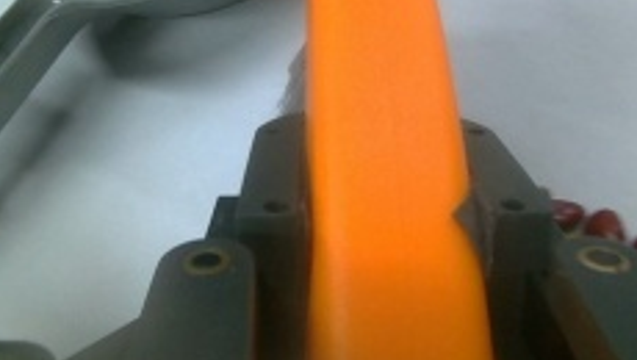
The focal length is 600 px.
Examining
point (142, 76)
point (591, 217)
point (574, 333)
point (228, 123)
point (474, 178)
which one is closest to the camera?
point (574, 333)

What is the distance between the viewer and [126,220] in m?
0.180

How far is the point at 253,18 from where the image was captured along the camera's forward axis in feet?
0.638

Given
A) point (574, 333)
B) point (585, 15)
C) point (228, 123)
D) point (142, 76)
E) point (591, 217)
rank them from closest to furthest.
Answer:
point (574, 333), point (591, 217), point (585, 15), point (228, 123), point (142, 76)

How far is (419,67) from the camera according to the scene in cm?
8.9

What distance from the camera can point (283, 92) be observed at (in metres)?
0.173

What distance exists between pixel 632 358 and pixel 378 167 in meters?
0.038

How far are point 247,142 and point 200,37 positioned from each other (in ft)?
0.176

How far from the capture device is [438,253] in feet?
0.252

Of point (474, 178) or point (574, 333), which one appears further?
point (474, 178)

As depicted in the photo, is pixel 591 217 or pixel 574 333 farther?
pixel 591 217

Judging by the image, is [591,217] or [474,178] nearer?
[474,178]

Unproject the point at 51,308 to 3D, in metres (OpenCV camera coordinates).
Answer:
(-0.078, 0.037, 0.178)

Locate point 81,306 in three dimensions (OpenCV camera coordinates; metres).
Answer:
(-0.067, 0.035, 0.173)

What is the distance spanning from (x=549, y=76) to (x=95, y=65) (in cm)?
16.5

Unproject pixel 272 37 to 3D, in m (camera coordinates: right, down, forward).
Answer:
(-0.014, -0.045, 0.187)

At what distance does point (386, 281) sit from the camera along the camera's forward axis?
0.244 feet

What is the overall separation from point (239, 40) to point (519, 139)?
0.326 feet

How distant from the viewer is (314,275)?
0.078 m

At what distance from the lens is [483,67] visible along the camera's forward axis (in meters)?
0.146

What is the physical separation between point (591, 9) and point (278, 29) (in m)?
0.091

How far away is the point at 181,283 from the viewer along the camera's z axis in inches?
2.72
